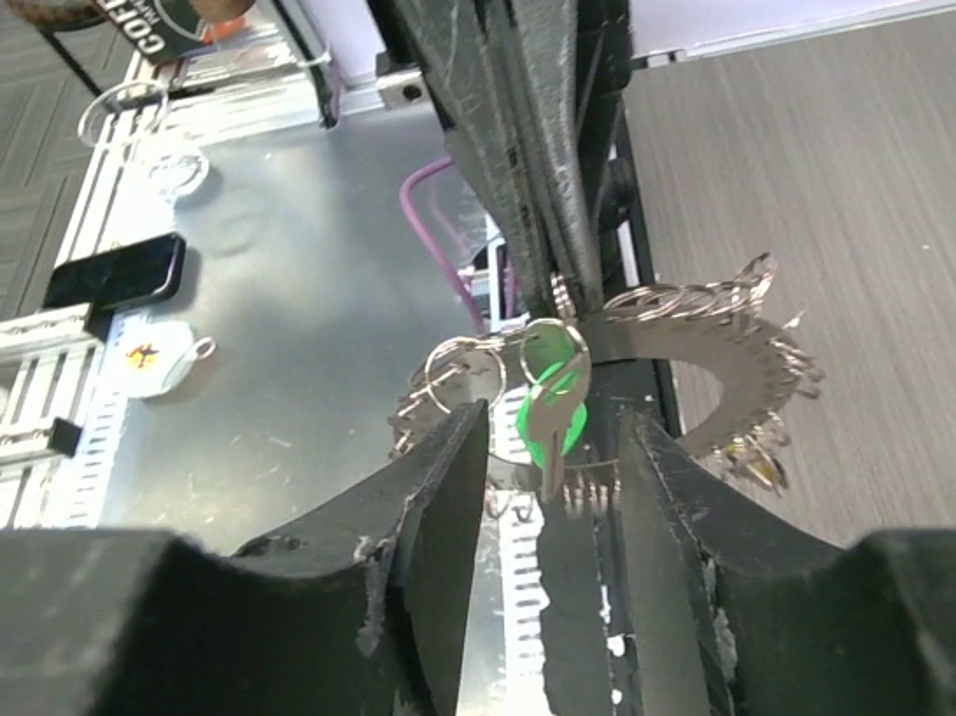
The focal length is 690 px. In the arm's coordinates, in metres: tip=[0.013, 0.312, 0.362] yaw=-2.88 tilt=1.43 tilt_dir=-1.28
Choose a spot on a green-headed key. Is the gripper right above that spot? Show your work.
Green-headed key: pixel (554, 398)
Going straight down, the gripper lands at: (657, 645)
Offset right in the image ≈ -0.002 m
Offset up in the image ≈ 0.015 m
Image right, in the arm's axes = (cos(yaw), sin(yaw)) = (cos(-2.88), sin(-2.88)) = (-0.966, -0.259)
Image up, in the arm's axes = (-sin(yaw), cos(yaw)) = (0.259, -0.966)
Move = offset right × image right + offset up × image up = -0.002 × (-0.966, -0.259) + 0.015 × (0.259, -0.966) = (0.006, -0.014) m
New position = tip + move = (0.013, 0.312) + (0.006, -0.014) = (0.019, 0.298) m
Distance to move = √(0.006² + (-0.014)²) = 0.015 m
Lined up (within 0.02 m)? 0.015 < 0.02, so yes
